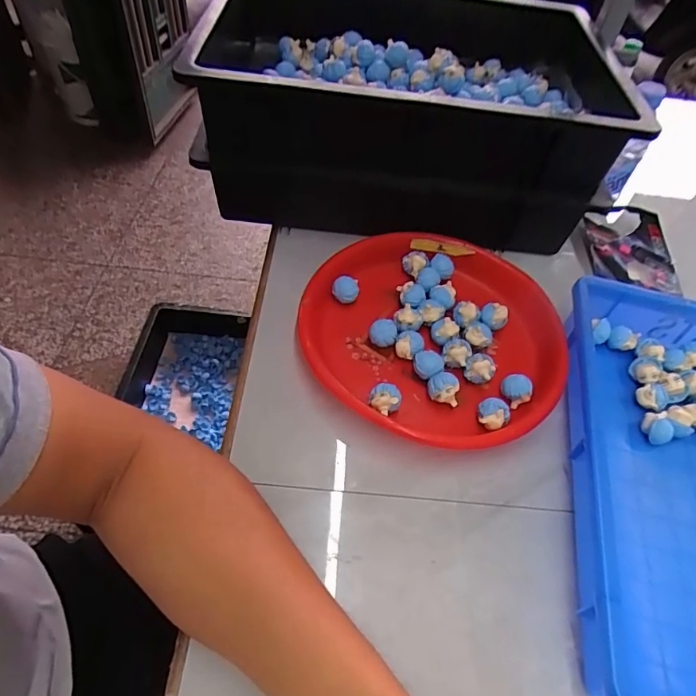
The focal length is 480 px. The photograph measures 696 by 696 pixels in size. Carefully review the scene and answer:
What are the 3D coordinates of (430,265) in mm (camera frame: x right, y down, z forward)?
(90, -90, 526)

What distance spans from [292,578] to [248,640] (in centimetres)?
4.0

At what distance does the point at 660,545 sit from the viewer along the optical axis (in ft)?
1.283

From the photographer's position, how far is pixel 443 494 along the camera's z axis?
398 millimetres

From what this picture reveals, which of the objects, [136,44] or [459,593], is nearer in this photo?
[459,593]

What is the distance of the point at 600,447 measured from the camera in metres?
0.426

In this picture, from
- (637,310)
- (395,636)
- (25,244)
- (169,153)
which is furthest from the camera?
(169,153)

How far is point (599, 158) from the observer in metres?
0.469

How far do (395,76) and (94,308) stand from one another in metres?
1.123

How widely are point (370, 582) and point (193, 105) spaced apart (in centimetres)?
188.3

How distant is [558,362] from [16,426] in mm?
412

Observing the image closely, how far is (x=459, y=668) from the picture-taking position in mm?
326

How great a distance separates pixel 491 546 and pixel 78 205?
1658mm

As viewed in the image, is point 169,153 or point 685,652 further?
point 169,153

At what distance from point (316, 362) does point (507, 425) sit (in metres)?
0.175

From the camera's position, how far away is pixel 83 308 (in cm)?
134.4

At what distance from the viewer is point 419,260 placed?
522 mm

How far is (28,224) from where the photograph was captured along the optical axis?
1.531 metres

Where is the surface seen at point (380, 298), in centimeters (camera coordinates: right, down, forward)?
(3.5, -5.3, 51.8)

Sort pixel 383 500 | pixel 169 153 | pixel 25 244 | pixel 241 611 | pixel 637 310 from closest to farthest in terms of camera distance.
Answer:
pixel 241 611, pixel 383 500, pixel 637 310, pixel 25 244, pixel 169 153

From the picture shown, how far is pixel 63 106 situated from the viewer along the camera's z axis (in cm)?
174.5

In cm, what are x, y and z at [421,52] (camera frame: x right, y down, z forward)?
(9.4, -37.7, 61.6)

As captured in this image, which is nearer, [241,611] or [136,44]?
[241,611]
